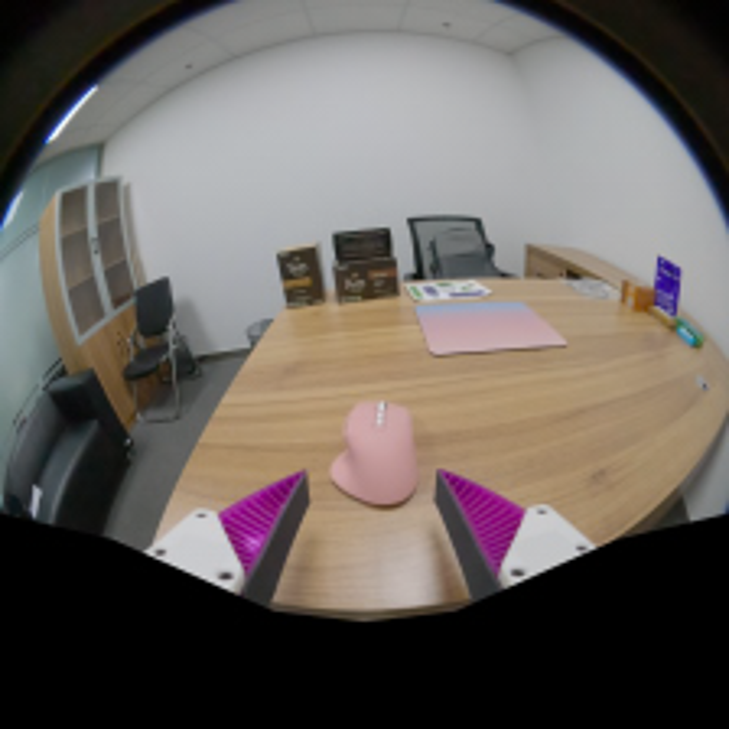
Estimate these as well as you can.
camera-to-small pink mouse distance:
23.1 centimetres
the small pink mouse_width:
6.1 centimetres
